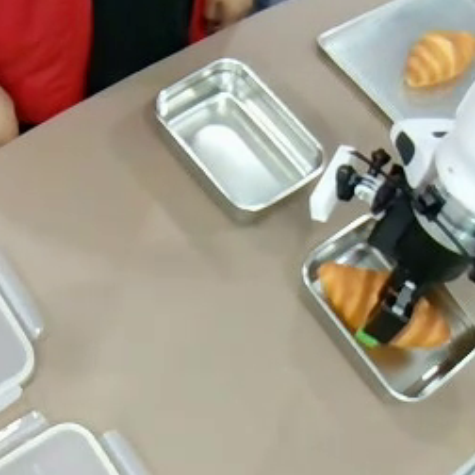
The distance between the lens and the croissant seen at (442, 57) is 79cm.
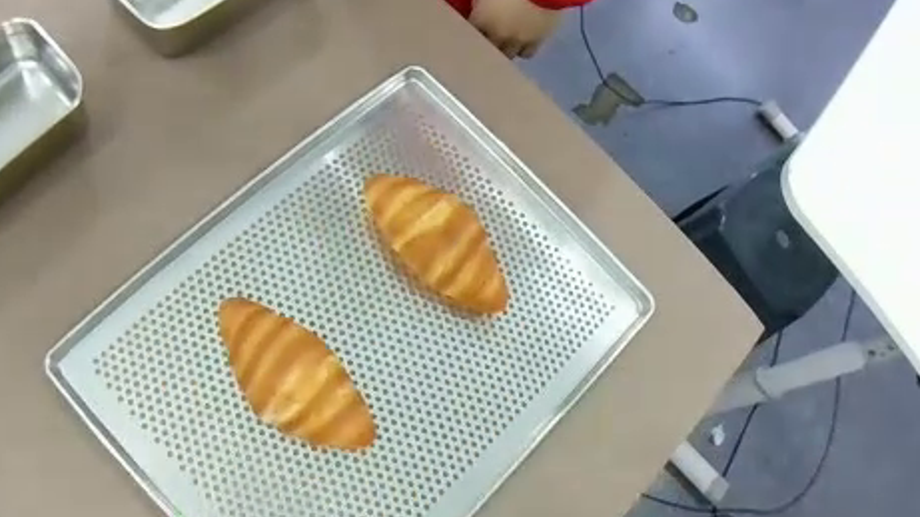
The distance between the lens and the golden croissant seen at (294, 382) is 49cm.
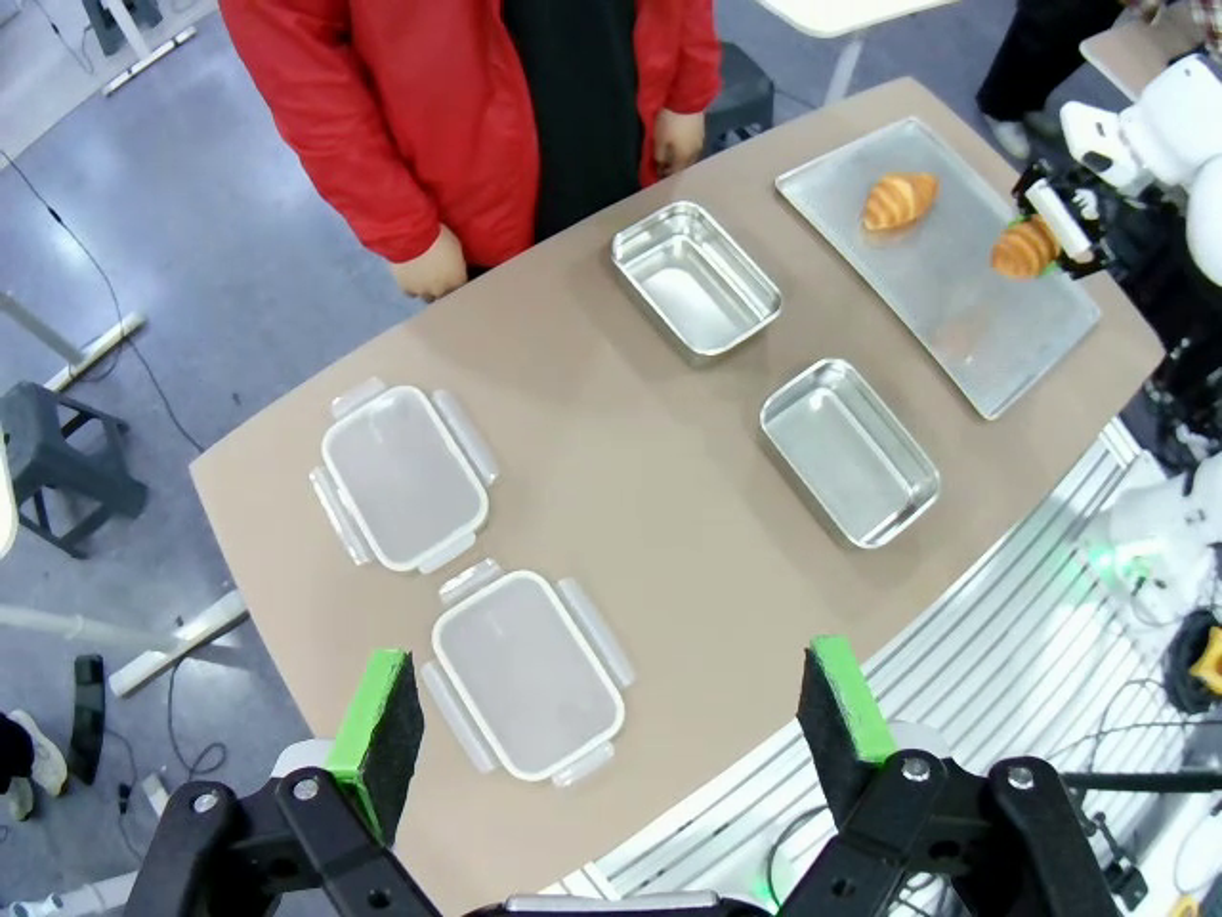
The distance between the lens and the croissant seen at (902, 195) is 79cm.
